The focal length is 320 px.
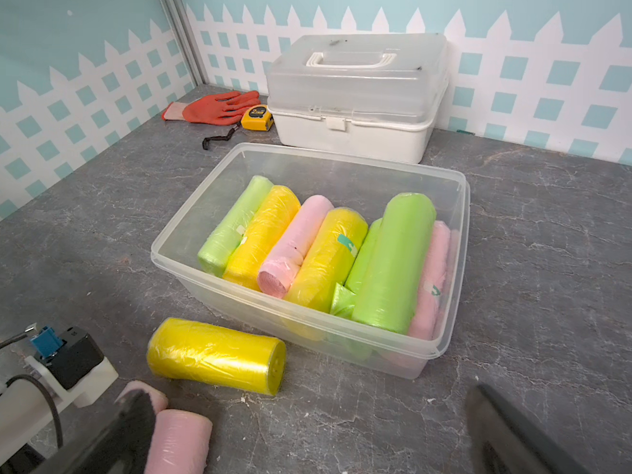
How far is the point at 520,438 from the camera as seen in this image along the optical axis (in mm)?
79

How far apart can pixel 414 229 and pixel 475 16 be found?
1.202ft

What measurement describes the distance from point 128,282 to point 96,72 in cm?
49.7

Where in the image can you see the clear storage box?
[350, 160]

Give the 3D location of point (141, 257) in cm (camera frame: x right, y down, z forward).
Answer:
(-25.2, 2.8, 45.8)

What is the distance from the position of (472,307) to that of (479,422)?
286 millimetres

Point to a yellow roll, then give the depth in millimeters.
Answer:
[214,356], 301 millimeters

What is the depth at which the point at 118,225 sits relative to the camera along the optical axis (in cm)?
50.9

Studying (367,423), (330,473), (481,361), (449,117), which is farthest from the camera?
(449,117)

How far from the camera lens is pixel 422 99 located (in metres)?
0.437

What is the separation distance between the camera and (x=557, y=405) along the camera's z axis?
0.287 meters

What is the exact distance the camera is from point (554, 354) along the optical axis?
12.30 inches

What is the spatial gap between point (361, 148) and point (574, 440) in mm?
408

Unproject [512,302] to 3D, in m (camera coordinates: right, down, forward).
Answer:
(0.208, 0.065, 0.350)

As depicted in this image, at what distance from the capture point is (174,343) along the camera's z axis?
312 mm

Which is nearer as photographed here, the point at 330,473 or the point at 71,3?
the point at 330,473

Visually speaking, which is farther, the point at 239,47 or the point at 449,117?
the point at 239,47

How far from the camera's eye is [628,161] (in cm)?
48.9

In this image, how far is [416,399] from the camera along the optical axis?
0.302 metres
